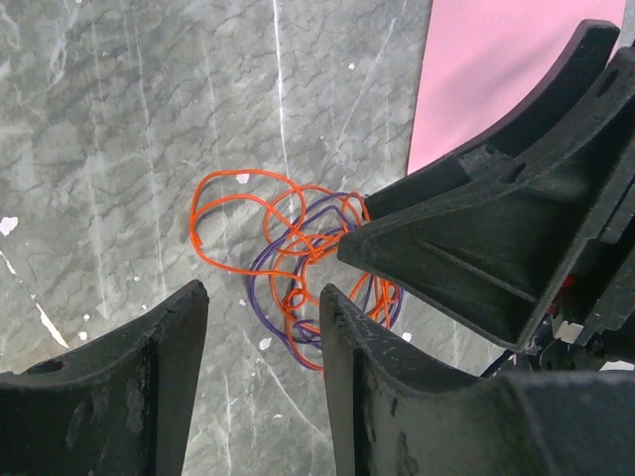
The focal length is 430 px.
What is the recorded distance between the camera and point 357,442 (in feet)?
0.27

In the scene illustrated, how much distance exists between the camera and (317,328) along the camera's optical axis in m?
0.26

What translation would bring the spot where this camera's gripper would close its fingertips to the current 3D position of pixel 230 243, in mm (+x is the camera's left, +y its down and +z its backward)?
(28, -15, -80)

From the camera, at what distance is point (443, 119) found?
0.30 meters

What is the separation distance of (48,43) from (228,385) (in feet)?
0.62

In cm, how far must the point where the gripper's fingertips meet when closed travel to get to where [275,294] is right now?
9.8

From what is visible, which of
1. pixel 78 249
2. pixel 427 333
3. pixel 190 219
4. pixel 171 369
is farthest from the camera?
pixel 427 333

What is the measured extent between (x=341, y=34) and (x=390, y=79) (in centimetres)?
4.3

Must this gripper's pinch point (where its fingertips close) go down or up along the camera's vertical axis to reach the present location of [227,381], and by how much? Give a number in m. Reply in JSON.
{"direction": "down", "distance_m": 0.061}

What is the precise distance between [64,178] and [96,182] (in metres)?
0.01

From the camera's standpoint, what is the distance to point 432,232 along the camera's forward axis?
166 mm

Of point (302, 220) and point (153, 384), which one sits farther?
point (302, 220)

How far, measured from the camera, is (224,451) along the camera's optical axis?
23.6cm

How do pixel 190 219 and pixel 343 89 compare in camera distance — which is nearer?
pixel 190 219

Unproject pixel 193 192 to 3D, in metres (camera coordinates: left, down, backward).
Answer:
(0.064, -0.023, -0.216)

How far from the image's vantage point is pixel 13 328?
0.18 metres

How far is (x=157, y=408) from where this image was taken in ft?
0.29

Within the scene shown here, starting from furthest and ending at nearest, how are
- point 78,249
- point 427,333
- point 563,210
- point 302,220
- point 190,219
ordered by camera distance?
point 427,333 → point 302,220 → point 190,219 → point 78,249 → point 563,210

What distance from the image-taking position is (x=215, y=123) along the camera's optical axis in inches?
8.64

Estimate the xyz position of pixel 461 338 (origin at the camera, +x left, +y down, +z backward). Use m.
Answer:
(-0.107, 0.075, -0.330)

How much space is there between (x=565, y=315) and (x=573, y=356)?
0.27 m

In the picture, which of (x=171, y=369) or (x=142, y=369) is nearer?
(x=142, y=369)

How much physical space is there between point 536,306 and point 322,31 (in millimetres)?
186

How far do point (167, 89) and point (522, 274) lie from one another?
0.18 m

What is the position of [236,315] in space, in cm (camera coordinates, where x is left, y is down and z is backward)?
(4.5, 4.3, -23.4)

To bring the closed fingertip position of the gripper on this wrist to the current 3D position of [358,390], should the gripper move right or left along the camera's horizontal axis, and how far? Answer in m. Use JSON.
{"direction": "right", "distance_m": 0.027}

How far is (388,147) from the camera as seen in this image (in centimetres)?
27.9
